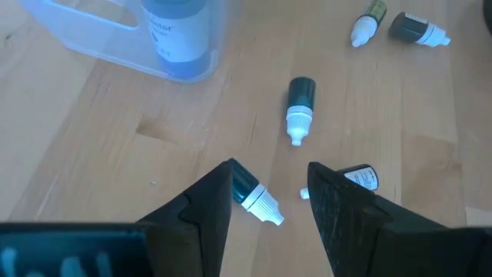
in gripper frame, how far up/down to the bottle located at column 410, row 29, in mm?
up by 69mm
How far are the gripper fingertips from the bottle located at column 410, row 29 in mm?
around 200mm
